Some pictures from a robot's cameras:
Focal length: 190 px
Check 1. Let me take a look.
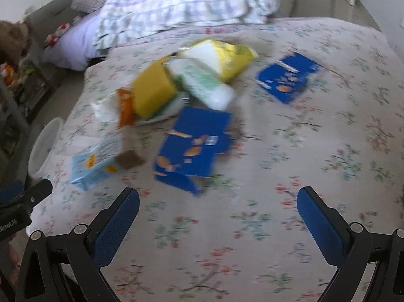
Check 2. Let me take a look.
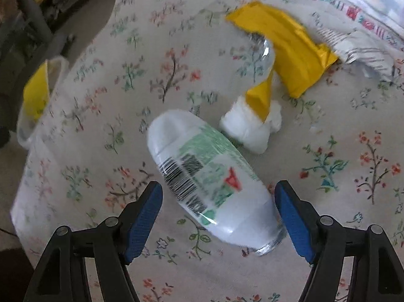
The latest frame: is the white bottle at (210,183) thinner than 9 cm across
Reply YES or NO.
YES
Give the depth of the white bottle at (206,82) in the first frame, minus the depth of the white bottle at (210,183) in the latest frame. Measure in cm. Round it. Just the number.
14
